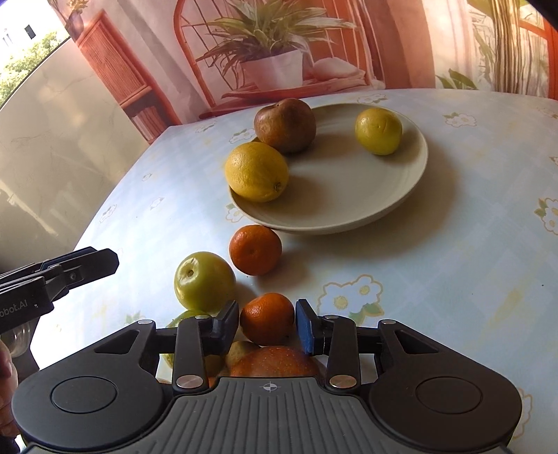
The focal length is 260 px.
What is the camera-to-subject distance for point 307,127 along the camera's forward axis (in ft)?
0.82

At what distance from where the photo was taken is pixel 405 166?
205mm

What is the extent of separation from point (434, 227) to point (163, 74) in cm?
67.9

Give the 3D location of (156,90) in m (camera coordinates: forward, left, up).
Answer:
(0.576, 0.302, 0.416)

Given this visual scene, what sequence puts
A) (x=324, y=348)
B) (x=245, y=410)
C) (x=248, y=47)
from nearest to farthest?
(x=245, y=410) < (x=324, y=348) < (x=248, y=47)

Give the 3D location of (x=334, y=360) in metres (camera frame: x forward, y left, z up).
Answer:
(0.068, -0.019, -0.034)

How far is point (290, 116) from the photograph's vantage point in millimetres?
239

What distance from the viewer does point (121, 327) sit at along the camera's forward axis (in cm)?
23.6

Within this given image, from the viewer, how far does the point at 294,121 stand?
241 millimetres

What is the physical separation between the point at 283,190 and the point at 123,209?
0.31 meters

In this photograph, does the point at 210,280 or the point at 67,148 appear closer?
the point at 210,280

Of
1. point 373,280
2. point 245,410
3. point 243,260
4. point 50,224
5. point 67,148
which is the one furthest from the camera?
point 50,224

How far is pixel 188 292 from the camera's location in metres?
0.18

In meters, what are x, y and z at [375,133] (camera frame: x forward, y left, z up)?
(0.205, -0.097, 0.099)

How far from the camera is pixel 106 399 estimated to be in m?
0.04

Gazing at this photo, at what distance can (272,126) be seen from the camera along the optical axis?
0.807 feet

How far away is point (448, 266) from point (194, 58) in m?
0.63

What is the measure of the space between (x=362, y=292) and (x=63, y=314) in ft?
1.33

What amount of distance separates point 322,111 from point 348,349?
29.2cm

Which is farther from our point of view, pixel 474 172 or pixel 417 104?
pixel 417 104

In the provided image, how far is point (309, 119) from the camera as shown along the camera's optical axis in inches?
9.78

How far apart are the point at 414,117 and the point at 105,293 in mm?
444

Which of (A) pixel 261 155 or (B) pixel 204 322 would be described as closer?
(B) pixel 204 322
